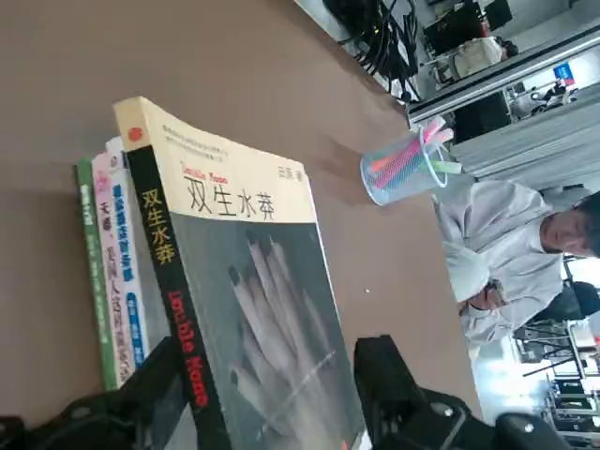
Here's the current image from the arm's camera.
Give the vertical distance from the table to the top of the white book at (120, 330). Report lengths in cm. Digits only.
2.8
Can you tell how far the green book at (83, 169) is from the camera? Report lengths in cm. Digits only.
20.1
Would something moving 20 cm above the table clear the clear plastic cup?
yep
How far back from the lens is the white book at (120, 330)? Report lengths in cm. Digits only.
18.1
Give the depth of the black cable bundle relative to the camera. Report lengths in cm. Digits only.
63.8
